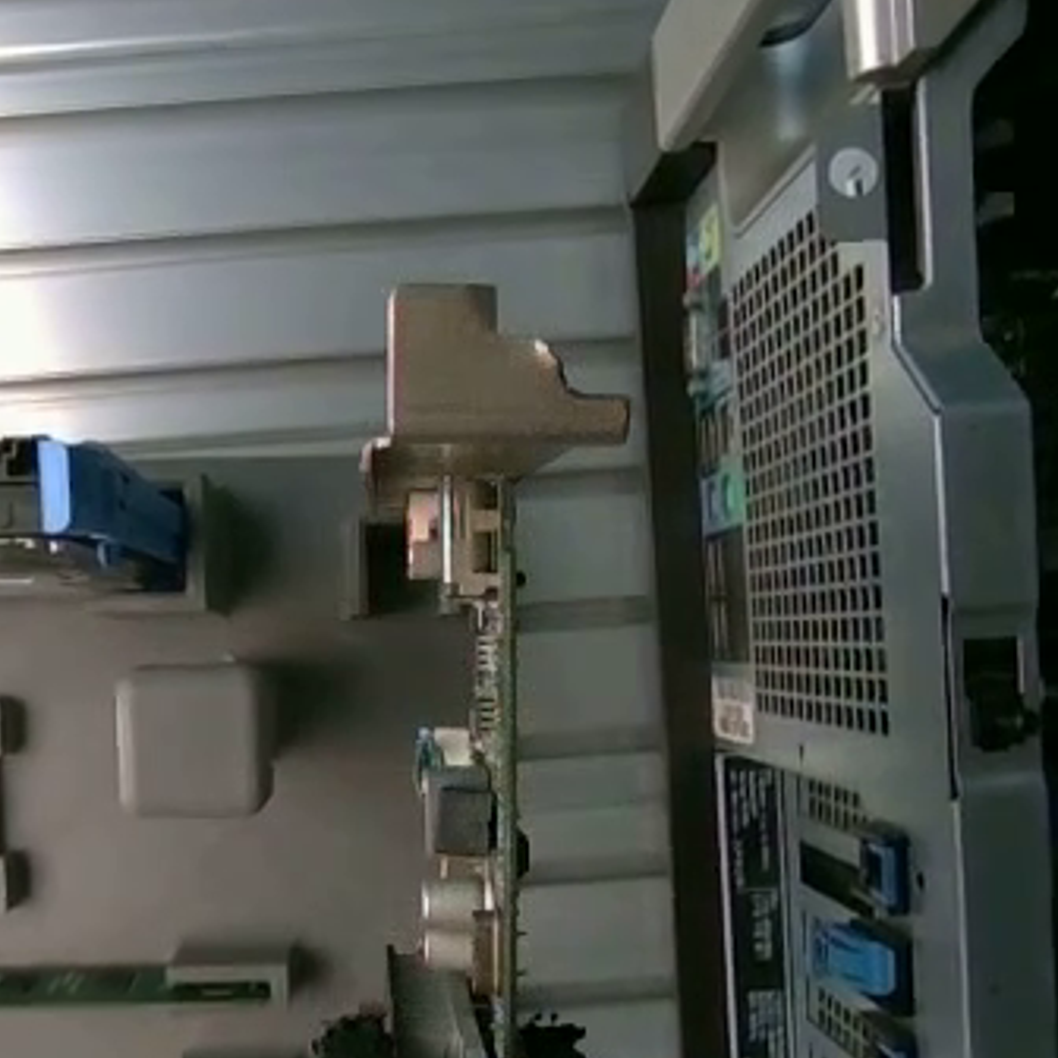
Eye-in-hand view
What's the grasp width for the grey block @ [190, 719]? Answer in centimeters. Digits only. 2.9
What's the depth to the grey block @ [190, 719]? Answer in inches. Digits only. 9.4
